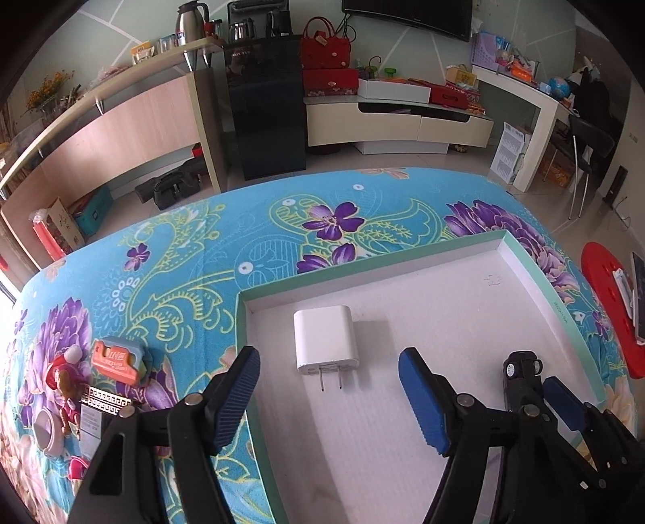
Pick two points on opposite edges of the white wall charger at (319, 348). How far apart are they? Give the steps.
Real size ≈ 4.1 cm
Endpoints: (295, 352), (356, 344)
Apparent size = sqrt((356 - 295)^2 + (352 - 344)^2) = 62 px
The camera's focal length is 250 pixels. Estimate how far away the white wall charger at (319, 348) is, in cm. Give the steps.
Distance = focal length * real size / apparent size = 250 * 4.1 / 62 = 16.5 cm
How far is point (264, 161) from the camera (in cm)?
106.3
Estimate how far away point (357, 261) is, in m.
0.200
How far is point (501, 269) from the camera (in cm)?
22.9
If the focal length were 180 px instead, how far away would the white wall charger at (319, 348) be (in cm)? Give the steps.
Distance = focal length * real size / apparent size = 180 * 4.1 / 62 = 11.9 cm
